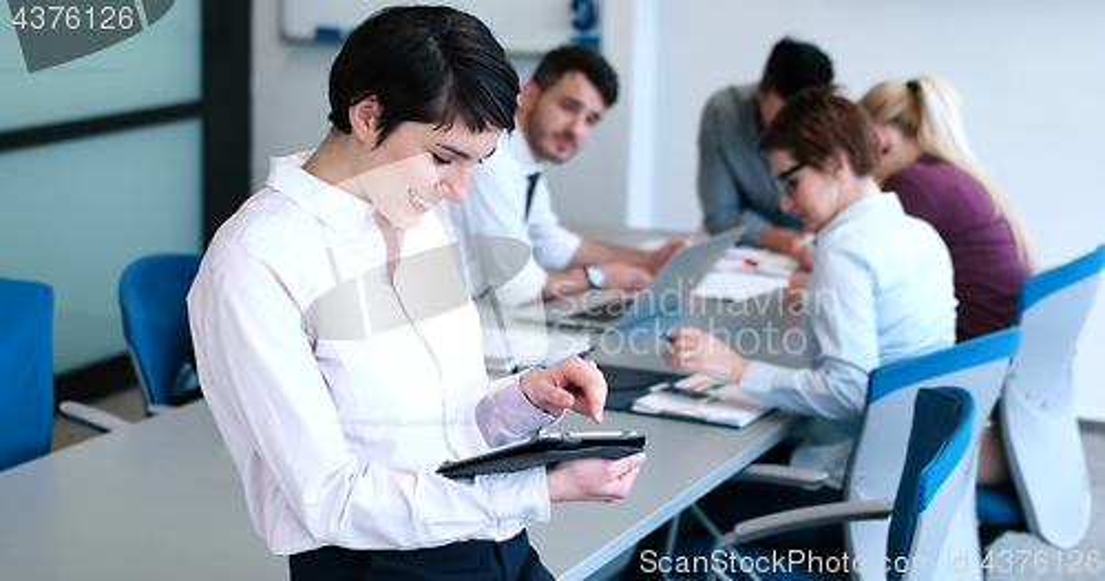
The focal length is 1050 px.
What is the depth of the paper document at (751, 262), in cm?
344.3
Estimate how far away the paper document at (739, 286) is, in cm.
316.0
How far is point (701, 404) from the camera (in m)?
2.189
